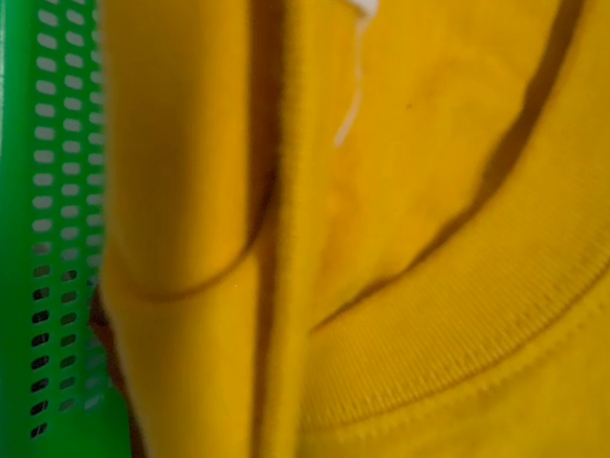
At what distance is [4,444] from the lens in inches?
5.56

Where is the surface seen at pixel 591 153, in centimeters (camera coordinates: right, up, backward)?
(5.4, 1.4, -9.9)

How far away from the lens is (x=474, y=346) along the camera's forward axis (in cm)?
9.4

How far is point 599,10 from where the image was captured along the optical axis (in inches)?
3.85

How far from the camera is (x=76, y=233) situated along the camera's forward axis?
0.157 m

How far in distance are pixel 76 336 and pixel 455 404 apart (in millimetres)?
127

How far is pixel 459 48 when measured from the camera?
9.4 cm

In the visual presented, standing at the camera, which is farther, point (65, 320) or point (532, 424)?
point (65, 320)

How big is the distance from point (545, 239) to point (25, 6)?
147 millimetres

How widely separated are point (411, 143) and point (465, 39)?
22 millimetres

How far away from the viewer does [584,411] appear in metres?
0.103

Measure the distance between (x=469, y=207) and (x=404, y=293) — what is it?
2.1 cm

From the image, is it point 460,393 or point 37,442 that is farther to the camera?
point 37,442

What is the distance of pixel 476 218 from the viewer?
0.097 metres

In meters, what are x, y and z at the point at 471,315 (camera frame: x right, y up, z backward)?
(0.030, -0.014, -0.095)

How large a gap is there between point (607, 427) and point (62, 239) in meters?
0.150

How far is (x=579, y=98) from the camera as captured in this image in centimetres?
10.0

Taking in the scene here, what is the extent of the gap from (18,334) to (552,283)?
14.4cm

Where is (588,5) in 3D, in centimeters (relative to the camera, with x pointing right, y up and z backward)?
(5.4, 4.1, -9.7)

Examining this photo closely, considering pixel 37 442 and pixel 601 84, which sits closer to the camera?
pixel 601 84

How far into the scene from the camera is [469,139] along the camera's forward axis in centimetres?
9.7
